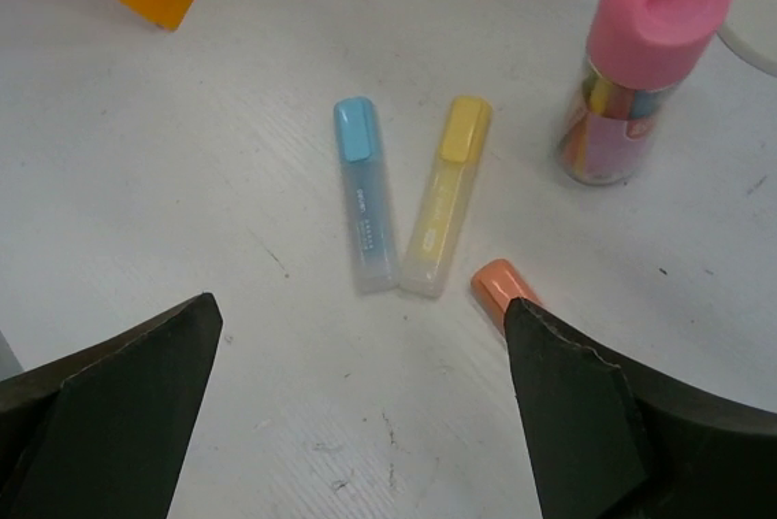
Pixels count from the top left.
right or left: where does the orange highlighter at [499, 289] have to go to get to the blue highlighter at [363, 196]? left
Is the pink-capped bottle at [636, 67] positioned on the right or on the left of the orange highlighter at [499, 289], as seen in the image? right
For a robot that picked up the yellow highlighter at [445, 196], which way would it carry it to reach the pink-capped bottle at [636, 67], left or right in the frame? right
Would the fingertips end up beyond the orange highlighter at [499, 289] if the gripper moved forward exactly 17cm? yes
The pink-capped bottle at [636, 67] is fixed. To meet it, should the blue highlighter at [363, 196] go farther from the camera or closer to the camera? Reply with one of those two words. closer
The pink-capped bottle at [636, 67] is the target. Does the yellow highlighter at [445, 196] need to go farther from the camera or closer to it to reach it? Answer with one word. closer
